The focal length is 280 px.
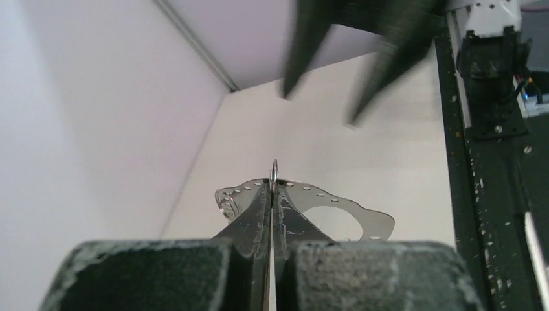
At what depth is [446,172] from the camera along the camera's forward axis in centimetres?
49.0

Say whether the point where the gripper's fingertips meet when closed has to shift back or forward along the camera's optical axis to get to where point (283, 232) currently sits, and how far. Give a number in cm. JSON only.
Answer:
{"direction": "back", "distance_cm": 6.5}

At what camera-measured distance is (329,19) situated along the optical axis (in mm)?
178

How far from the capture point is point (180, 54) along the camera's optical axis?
0.914 metres

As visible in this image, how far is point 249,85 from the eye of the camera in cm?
107.8

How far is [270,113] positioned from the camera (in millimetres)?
856

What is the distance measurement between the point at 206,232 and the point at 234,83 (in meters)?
0.611

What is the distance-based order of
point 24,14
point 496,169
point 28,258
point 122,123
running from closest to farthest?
1. point 496,169
2. point 28,258
3. point 24,14
4. point 122,123

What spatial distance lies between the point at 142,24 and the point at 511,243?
0.973m

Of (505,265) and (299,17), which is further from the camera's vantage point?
(505,265)

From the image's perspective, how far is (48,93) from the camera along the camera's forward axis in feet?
1.971

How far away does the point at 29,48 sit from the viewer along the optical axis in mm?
581

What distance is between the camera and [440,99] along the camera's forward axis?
1.904 feet

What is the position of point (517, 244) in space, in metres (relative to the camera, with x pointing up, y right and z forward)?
(-0.122, 0.334, 0.381)

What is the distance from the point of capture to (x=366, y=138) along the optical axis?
24.35 inches

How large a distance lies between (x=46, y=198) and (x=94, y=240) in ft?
0.457

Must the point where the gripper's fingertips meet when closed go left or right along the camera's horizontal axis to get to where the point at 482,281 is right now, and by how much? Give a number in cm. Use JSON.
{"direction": "right", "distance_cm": 28.9}

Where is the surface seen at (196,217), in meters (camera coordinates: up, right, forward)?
(-0.165, -0.217, 0.757)

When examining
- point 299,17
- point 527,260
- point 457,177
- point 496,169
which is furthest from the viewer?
point 457,177

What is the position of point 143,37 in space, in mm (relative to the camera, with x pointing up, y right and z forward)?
(348, -386, 805)

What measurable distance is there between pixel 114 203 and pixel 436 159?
0.732 m

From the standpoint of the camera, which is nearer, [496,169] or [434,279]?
[434,279]

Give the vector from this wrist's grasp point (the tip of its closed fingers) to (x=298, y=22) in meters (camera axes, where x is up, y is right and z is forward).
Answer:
(0.093, 0.014, 0.007)

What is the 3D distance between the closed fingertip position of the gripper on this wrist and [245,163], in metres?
0.638

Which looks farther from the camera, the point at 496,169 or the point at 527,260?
the point at 496,169

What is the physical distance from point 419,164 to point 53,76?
0.793 m

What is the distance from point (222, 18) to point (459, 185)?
2.583ft
